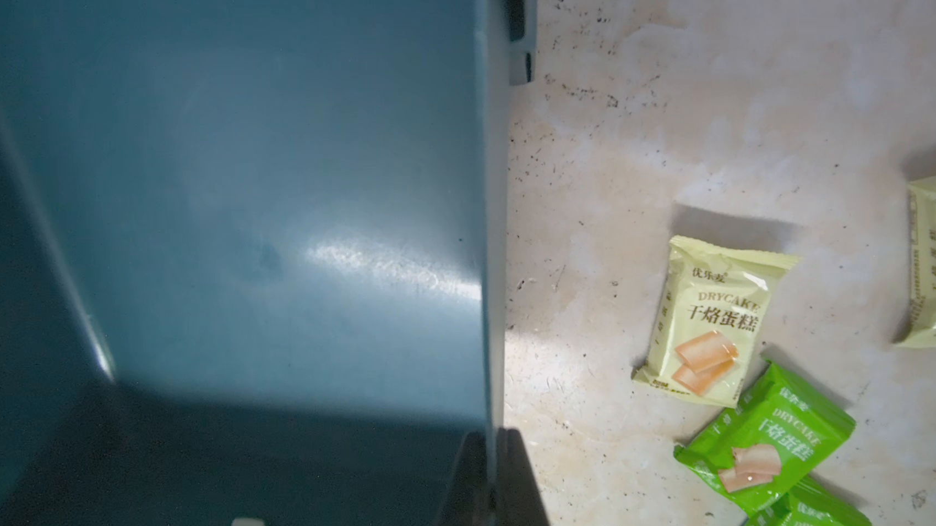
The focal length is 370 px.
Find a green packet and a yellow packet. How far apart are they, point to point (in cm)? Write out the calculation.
Green packet: at (769, 439), depth ≈ 18.9 cm
Yellow packet: at (721, 283), depth ≈ 17.6 cm
Offset in the image plane ≈ 8.4 cm
Depth offset = 18.9 − 17.6 = 1.3 cm
Straight-line distance = √(offset in the image plane² + depth offset²) = √(8.4² + 1.3²) = 8.5 cm
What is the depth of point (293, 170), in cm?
12.9
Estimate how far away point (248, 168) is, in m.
0.130
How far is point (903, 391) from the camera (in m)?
0.189
